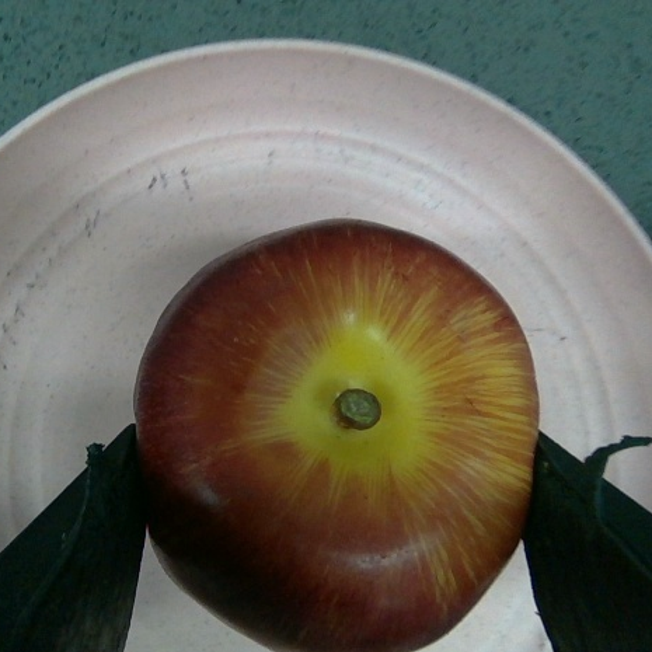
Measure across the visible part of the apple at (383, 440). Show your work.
Actual size ≈ 6.3 cm
Edges: (138, 440), (534, 440)
Size in pixels = 534 − 138 = 396 px
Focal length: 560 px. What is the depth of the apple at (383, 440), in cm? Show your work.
Depth = focal length × actual size ÷ size in pixels = 560 × 6.3 ÷ 396 = 8.9 cm
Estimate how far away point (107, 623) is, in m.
0.08
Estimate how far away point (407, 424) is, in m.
0.08
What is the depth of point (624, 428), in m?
0.16
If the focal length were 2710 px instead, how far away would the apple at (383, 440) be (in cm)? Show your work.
Depth = focal length × actual size ÷ size in pixels = 2710 × 6.3 ÷ 396 = 43.1 cm
